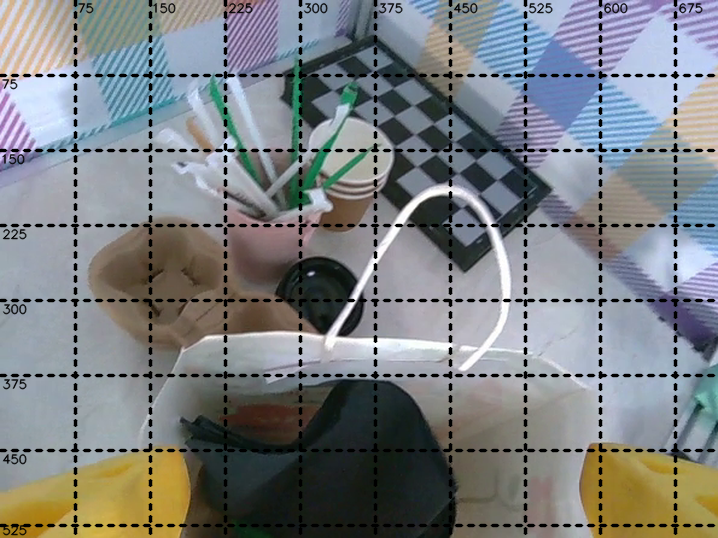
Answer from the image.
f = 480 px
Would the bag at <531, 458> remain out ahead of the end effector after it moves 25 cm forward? No.
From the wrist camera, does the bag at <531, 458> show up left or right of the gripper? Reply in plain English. Right for the bag at <531, 458>.
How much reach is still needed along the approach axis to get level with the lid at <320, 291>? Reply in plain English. Approx. 38.5 cm.
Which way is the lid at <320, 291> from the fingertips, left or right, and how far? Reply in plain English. That's 6.2 cm to the left.
